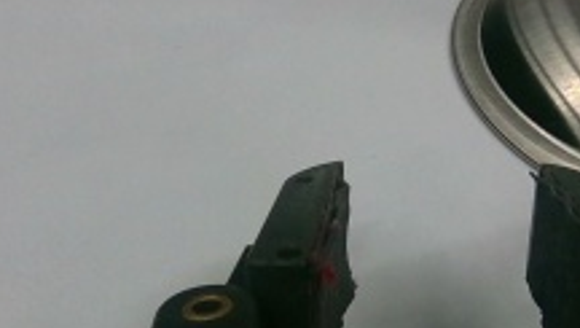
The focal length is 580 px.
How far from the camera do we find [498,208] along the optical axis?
0.14 meters

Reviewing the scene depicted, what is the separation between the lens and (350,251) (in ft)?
0.45

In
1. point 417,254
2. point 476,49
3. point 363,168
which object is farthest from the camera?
point 476,49

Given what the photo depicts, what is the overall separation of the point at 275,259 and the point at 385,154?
0.09 m

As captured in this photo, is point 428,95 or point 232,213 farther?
point 428,95

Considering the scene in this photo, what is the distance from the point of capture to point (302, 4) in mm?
211

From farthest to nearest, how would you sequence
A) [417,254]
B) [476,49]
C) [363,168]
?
[476,49] → [363,168] → [417,254]

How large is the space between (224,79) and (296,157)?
0.137 ft

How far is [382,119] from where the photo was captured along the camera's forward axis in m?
0.17

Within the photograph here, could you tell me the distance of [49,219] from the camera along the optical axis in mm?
158

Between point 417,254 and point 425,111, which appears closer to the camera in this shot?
point 417,254

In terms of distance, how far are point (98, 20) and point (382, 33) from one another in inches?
3.89

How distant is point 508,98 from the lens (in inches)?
6.29

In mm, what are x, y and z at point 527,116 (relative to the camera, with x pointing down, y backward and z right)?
(-13, -154, 66)

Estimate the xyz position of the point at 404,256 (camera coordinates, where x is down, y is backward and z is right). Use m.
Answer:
(0.022, -0.135, 0.027)

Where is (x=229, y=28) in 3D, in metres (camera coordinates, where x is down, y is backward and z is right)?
(-0.046, -0.206, -0.019)

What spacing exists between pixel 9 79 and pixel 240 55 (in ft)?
0.23

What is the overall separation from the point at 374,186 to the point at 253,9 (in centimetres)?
9.2

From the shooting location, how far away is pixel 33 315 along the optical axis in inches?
5.47

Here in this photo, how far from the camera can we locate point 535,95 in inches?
6.27

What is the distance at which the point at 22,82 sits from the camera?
0.20 metres

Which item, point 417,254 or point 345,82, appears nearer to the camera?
point 417,254
